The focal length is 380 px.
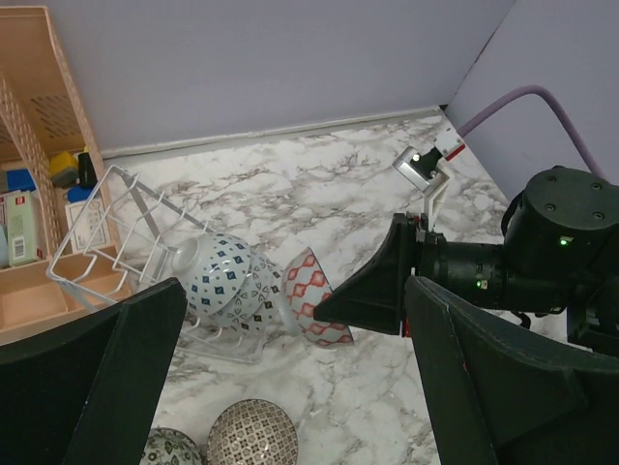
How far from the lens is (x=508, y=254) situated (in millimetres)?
290

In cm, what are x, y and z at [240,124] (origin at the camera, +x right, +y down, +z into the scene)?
(-15.2, -23.6, 78.9)

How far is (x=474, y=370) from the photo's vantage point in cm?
8.4

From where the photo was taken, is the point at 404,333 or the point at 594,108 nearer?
the point at 404,333

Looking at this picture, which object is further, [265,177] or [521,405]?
[265,177]

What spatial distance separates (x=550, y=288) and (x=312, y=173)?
0.568 meters

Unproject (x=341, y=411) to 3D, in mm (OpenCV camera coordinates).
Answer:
(44, 264, 575)

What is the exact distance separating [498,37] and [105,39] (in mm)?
809

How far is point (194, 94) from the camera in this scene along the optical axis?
685mm

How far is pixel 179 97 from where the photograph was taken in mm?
678

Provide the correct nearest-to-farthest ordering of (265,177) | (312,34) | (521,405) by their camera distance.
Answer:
(521,405) < (312,34) < (265,177)

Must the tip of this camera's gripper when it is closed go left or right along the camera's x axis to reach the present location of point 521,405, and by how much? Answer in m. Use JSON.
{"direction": "right", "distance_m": 0.043}

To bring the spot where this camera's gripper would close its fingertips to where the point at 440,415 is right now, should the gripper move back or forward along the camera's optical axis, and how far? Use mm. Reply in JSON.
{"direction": "back", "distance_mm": 40}

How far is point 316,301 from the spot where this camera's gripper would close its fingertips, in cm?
21.5

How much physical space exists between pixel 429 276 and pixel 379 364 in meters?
0.368

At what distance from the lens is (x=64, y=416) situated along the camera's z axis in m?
0.081

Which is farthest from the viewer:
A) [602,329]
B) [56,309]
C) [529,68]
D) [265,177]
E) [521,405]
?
[529,68]

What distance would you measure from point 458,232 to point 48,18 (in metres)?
0.771

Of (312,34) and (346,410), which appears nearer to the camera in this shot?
(346,410)

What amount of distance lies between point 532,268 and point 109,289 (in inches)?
22.41

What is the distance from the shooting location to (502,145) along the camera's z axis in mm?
919

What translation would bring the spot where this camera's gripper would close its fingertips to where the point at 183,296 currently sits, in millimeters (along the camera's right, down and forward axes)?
(-45, 5, 2)

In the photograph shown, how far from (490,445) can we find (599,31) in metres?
0.882

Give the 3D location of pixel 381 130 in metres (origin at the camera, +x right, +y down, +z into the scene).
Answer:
(0.165, -0.258, 0.912)

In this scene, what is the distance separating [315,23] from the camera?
663 mm

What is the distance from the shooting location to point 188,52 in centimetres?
61.6

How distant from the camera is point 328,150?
0.839 metres
